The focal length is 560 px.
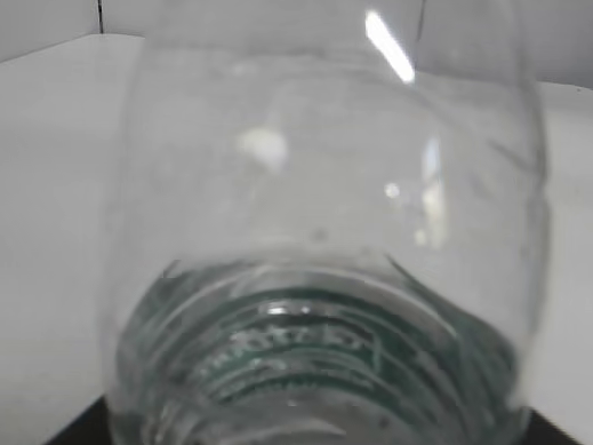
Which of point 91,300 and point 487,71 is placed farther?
point 487,71

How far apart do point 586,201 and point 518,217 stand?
0.043m

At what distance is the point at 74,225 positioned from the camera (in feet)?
0.970

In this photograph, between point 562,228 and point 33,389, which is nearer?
point 33,389

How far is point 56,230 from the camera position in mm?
290

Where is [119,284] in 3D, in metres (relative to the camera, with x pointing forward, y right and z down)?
(0.264, -0.083, 0.029)

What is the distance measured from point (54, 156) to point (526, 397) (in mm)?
310

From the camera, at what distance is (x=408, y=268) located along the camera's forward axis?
0.299 meters

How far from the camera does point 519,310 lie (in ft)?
0.908

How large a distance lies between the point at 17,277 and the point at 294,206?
0.157 metres

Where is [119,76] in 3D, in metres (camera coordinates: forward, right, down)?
(0.528, -0.166, -0.137)

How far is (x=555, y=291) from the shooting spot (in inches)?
10.74

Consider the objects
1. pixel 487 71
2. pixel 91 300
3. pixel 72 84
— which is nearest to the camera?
pixel 91 300

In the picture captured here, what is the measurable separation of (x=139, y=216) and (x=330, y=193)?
120 mm

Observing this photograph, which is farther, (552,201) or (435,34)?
(435,34)

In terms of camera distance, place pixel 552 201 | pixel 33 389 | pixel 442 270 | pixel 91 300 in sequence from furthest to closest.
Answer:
pixel 552 201 > pixel 442 270 > pixel 91 300 > pixel 33 389

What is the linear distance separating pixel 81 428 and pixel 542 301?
0.810ft

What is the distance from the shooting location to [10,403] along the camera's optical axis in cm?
19.3

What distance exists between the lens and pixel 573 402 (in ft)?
0.693

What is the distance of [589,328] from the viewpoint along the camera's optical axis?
0.817 ft

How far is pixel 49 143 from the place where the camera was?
385 millimetres

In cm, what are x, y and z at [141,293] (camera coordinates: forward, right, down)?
(25.7, -7.1, 3.2)

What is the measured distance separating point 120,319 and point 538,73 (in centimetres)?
53.0
